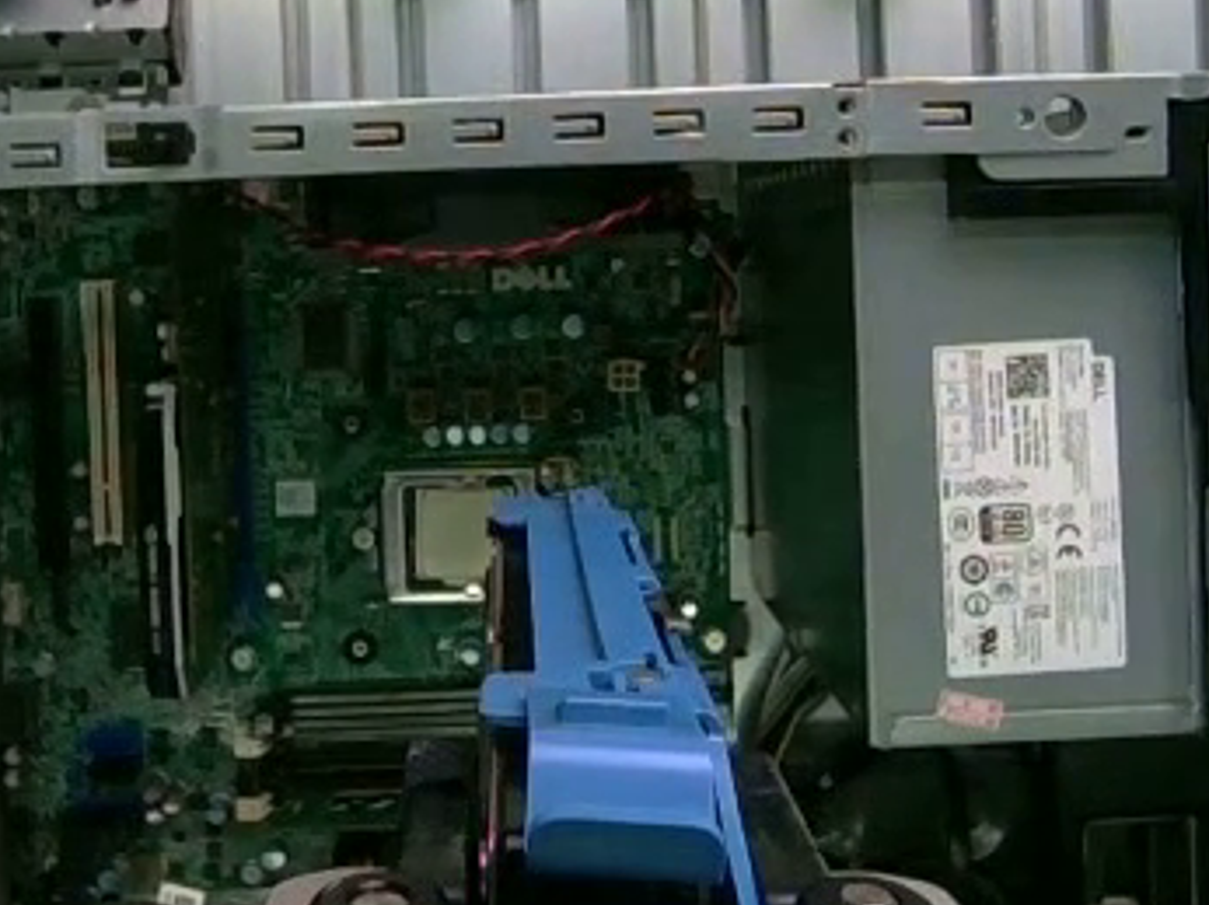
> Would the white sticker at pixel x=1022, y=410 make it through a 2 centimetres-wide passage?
No.
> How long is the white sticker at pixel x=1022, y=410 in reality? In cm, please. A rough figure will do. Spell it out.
Eight centimetres.
